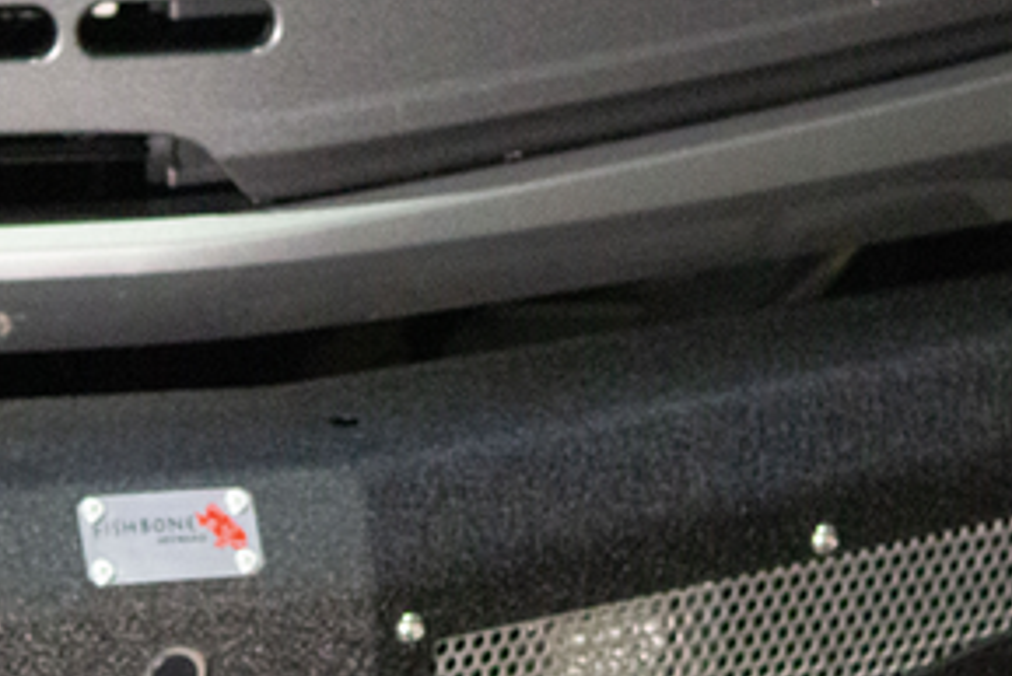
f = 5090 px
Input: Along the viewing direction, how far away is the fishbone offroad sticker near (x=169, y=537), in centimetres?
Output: Around 157.4cm
